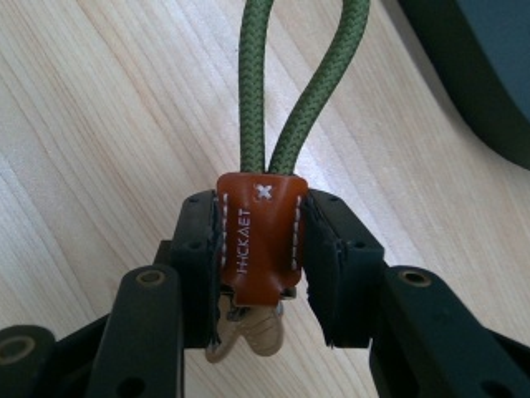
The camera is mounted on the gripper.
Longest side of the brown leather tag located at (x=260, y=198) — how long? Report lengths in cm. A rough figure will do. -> 3
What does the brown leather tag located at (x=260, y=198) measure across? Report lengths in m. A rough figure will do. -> 0.02
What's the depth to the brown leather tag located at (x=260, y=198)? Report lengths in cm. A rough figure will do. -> 8
